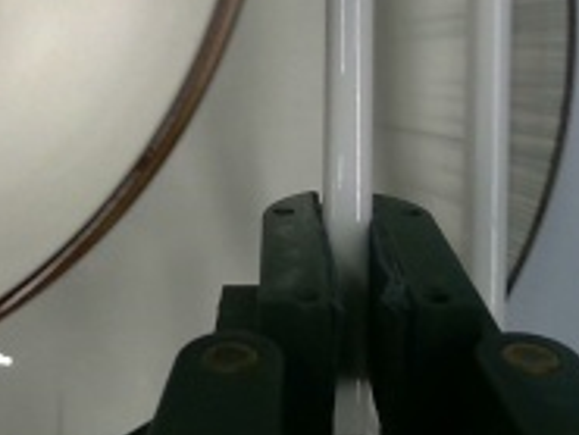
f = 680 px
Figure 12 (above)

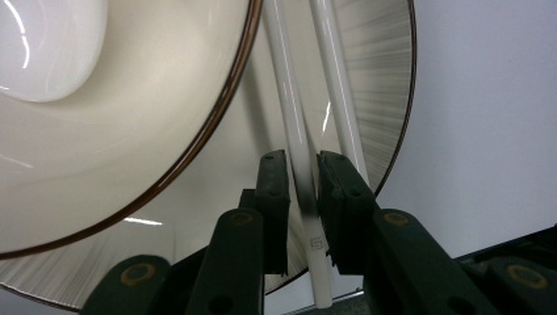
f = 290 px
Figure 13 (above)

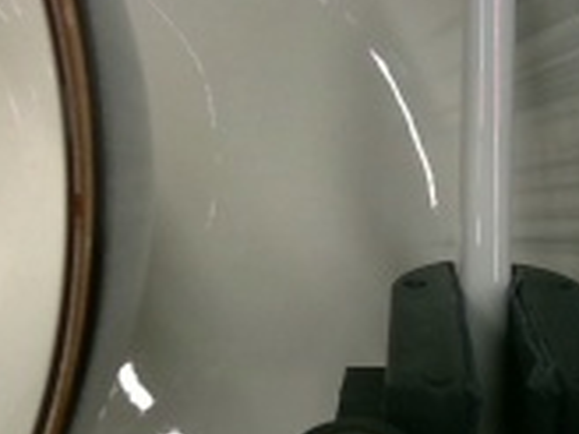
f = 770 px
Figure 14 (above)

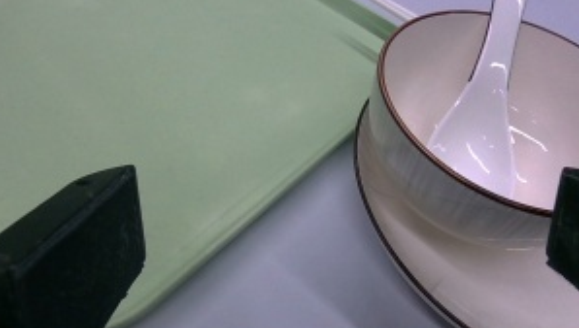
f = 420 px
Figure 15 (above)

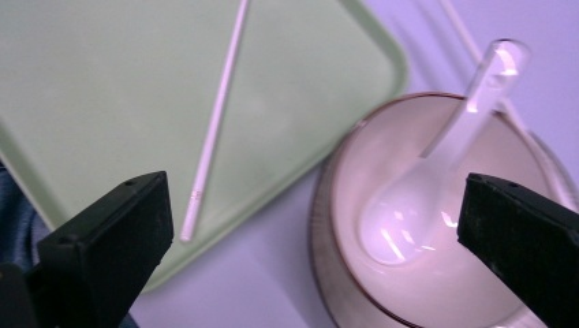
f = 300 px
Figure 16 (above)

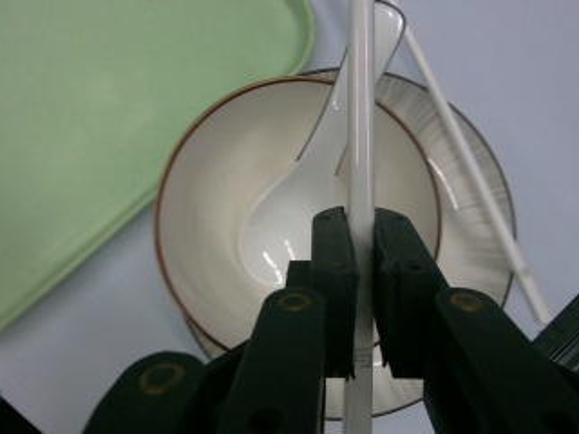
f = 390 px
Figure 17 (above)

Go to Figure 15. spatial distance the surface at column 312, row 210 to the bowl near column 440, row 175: 3.1 inches.
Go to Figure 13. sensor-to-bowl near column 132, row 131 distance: 4.1 inches.
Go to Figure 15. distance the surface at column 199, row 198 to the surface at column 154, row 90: 3.1 inches.
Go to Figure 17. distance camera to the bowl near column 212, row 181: 7.2 inches.
